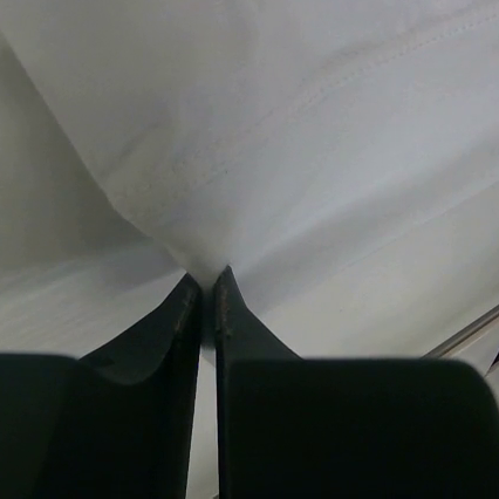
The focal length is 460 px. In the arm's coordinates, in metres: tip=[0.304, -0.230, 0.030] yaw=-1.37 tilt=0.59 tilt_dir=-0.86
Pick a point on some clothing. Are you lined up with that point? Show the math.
Clothing: at (321, 77)
Where the gripper would land: (190, 251)
Gap right in the image ≈ 0.049 m
Gap up in the image ≈ 0.052 m
Image right, in the arm's axes = (cos(yaw), sin(yaw)) = (cos(-1.37), sin(-1.37)) = (0.199, -0.980)
Image up, in the arm's axes = (-sin(yaw), cos(yaw)) = (0.980, 0.199)
Move = gap right · image right + gap up · image up = 0.049 · (0.199, -0.980) + 0.052 · (0.980, 0.199) = (0.061, -0.038) m
New position = tip + move = (0.304, -0.230) + (0.061, -0.038) = (0.365, -0.268) m
Length of the move = √(0.061² + (-0.038)²) = 0.072 m
Lined up (within 0.02 m)? 0.072 ≥ 0.02, so no
